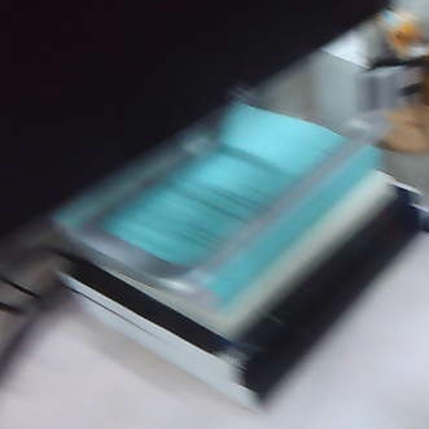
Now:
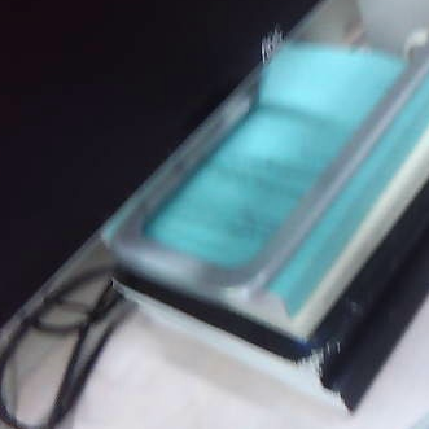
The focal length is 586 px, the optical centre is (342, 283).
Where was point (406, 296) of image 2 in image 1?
[318, 318]
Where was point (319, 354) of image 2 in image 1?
[238, 349]
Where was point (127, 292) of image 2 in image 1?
[69, 280]
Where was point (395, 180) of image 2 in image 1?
[323, 225]
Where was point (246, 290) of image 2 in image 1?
[185, 284]
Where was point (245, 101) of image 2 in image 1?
[210, 142]
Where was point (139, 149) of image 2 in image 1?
[125, 148]
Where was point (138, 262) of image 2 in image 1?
[88, 249]
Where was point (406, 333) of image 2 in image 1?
[313, 351]
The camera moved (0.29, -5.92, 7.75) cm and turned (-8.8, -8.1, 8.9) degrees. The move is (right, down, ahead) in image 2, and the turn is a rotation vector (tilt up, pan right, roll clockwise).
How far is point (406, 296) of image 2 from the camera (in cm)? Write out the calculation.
Match in image 1: (318, 318)
Lens distortion: small
With the camera's turn undone = (318, 318) rotated by (8.8, 8.1, -8.9) degrees = (400, 225)
Shift in y = 225 − 296 = -71 px
Pixels from centre = 225 − 283 = -58 px
Depth = (focal length × move down − pixels from centre × move ahead) / shift = (586 × (-5.92) − (-58) × 7.75) / (-71) = (-3469.12 − (-449.5)) / (-71) = -3019.62 / (-71) = 42.5 cm
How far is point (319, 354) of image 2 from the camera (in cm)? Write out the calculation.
Match in image 1: (238, 349)
Lens distortion: small
With the camera's turn undone = (238, 349) rotated by (8.8, 8.1, -8.9) degrees = (326, 267)
Shift in y = 267 − 354 = -87 px
Pixels from centre = 267 − 283 = -16 px
Depth = (focal length × move down − pixels from centre × move ahead) / shift = (586 × (-5.92) − (-16) × 7.75) / (-87) = (-3469.12 − (-124)) / (-87) = -3345.12 / (-87) = 38.4 cm
